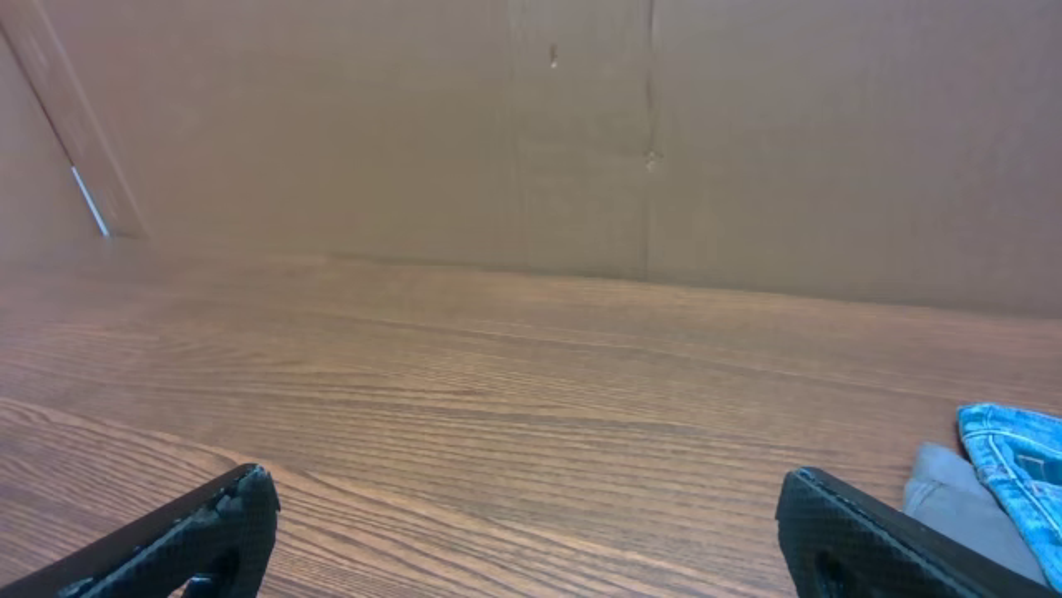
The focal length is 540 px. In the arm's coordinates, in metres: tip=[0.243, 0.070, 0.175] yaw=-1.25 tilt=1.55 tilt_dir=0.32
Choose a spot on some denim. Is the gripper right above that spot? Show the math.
Denim: pixel (1013, 437)
Spot straight below the gripper: below the picture
Gap right in the picture ≈ 0.294 m
Gap up in the picture ≈ 0.193 m
Picture right, in the arm's axes = (cos(yaw), sin(yaw)) = (cos(-1.25), sin(-1.25)) = (0.315, -0.949)
Picture up, in the arm's axes = (-sin(yaw), cos(yaw)) = (0.949, 0.315)
Move = gap right × picture right + gap up × picture up = 0.294 × (0.315, -0.949) + 0.193 × (0.949, 0.315) = (0.276, -0.218) m
Target = tip + move = (0.243, 0.070) + (0.276, -0.218) = (0.519, -0.148) m
Distance to move = √(0.276² + (-0.218)²) = 0.352 m
Lined up (within 0.02 m)? 0.352 ≥ 0.02, so no
